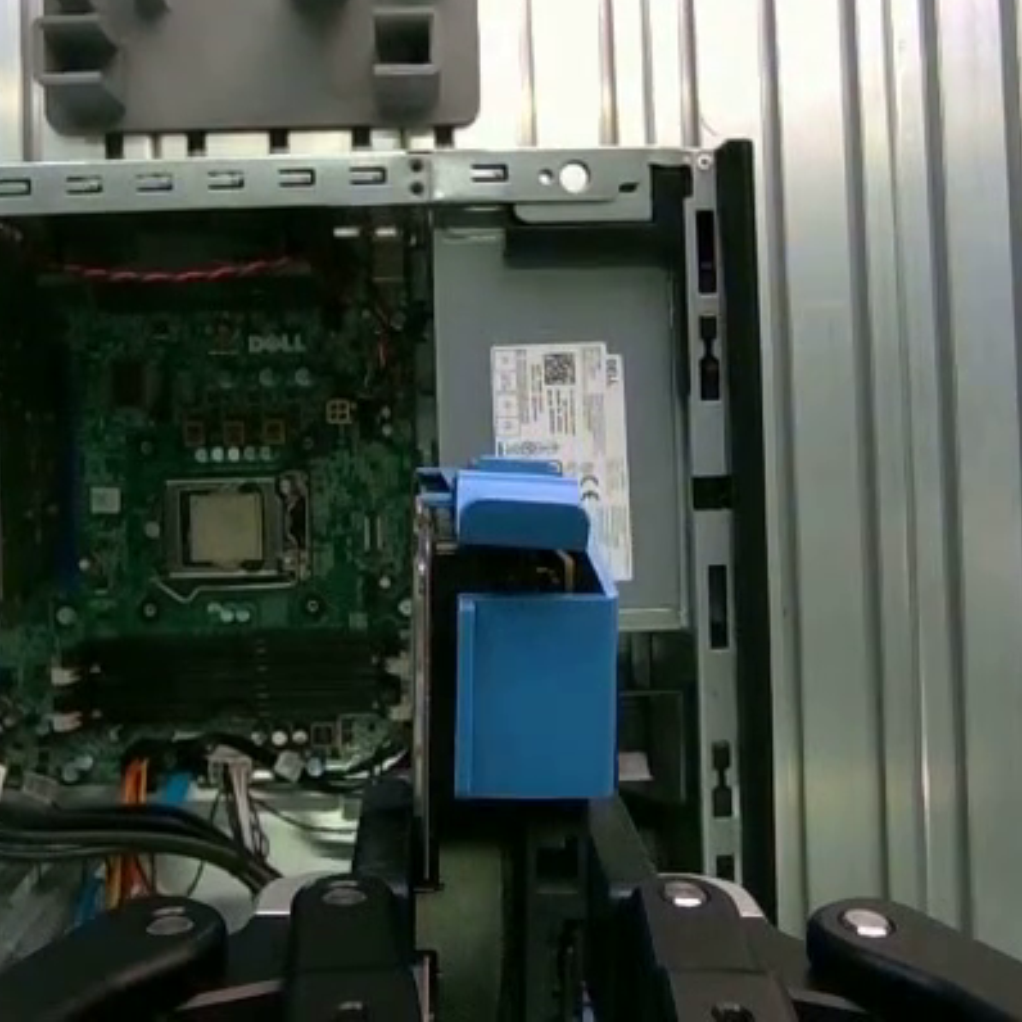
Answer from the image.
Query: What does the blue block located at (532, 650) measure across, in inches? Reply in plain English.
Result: In reality, the blue block located at (532, 650) is 0.8 in wide.
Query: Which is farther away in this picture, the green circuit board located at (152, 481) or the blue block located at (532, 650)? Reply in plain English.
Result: Depth comparison of the green circuit board located at (152, 481) and the blue block located at (532, 650): the farther is the green circuit board.
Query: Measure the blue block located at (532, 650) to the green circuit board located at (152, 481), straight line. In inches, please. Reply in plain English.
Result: Taking depth into account, the blue block located at (532, 650) and the green circuit board located at (152, 481) are 14.5 in apart.
